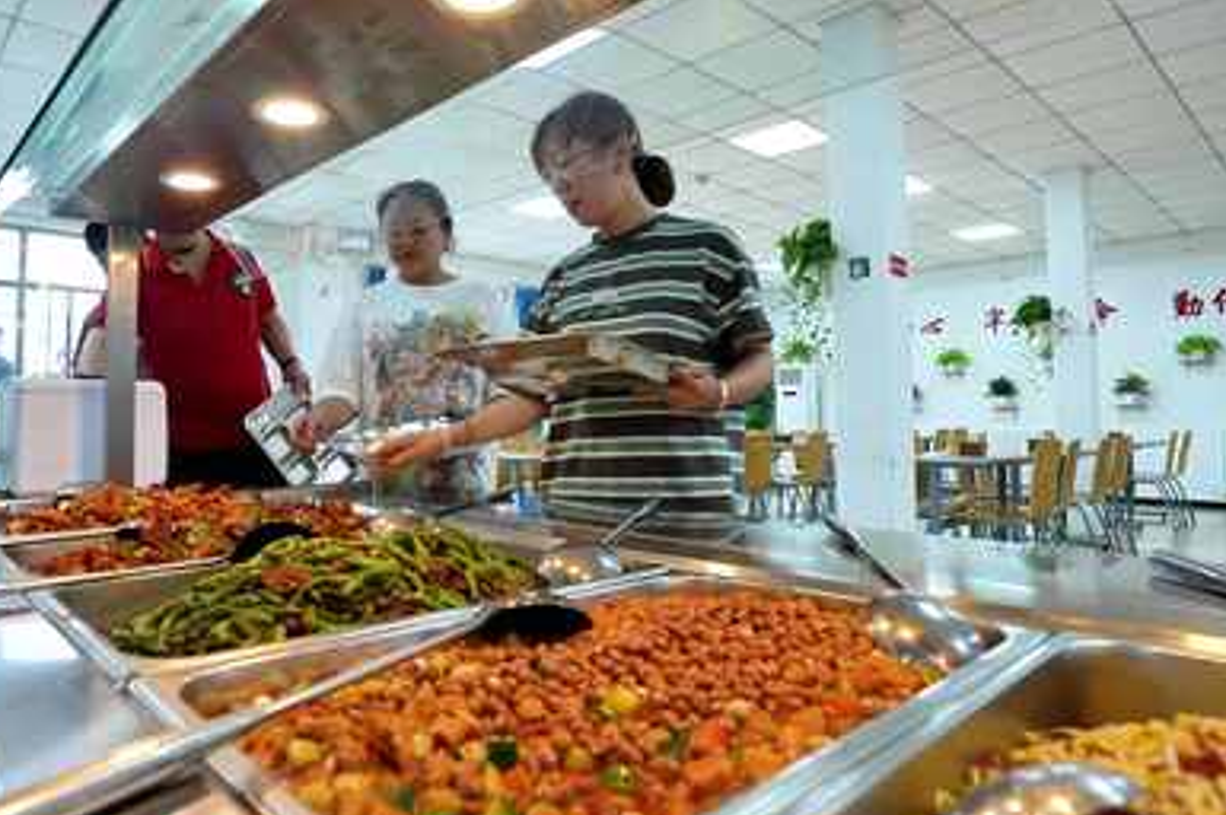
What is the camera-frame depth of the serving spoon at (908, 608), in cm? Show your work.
Edges: (821, 519), (989, 644)
Physical size across the view ≈ 20.5 cm
Size in pixels = sqrt((989 - 821)^2 + (644 - 519)^2) = 209 px
Focal length ≈ 770 px
Depth = focal length * physical size / size in pixels = 770 * 20.5 / 209 = 75.5 cm
